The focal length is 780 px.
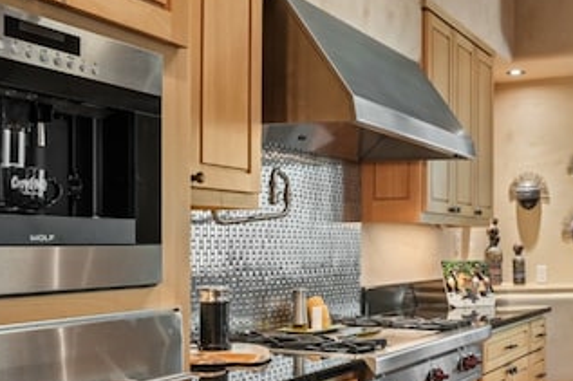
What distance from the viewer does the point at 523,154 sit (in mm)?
5602

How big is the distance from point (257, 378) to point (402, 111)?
52.4 inches

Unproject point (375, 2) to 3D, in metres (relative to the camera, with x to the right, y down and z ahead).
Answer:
(0.39, -0.82, 3.47)

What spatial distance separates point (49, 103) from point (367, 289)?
2559 millimetres

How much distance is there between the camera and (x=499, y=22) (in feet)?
16.2

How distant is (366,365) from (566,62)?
3577 millimetres

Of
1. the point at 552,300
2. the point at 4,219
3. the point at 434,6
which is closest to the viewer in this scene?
the point at 4,219

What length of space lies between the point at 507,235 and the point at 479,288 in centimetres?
125

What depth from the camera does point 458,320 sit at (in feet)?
11.3

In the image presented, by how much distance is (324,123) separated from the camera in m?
2.68

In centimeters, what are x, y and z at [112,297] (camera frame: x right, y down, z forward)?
(-33, 20, 151)

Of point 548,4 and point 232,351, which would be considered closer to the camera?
point 232,351

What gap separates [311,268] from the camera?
337cm

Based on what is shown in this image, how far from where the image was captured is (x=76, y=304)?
4.71 ft

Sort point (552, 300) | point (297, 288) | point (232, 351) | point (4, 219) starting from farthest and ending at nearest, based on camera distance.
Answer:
point (552, 300) → point (297, 288) → point (232, 351) → point (4, 219)

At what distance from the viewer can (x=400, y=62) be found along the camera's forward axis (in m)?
3.42

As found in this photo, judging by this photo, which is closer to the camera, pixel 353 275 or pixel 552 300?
pixel 353 275

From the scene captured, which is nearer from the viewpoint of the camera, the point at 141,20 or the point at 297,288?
the point at 141,20

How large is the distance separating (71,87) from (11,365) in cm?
50

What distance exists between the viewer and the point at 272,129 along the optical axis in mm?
2840

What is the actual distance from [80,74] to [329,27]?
1.55 metres

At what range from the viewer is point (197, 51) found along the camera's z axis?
2.23 m

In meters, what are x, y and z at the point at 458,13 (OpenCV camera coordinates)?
(0.95, -0.98, 4.31)
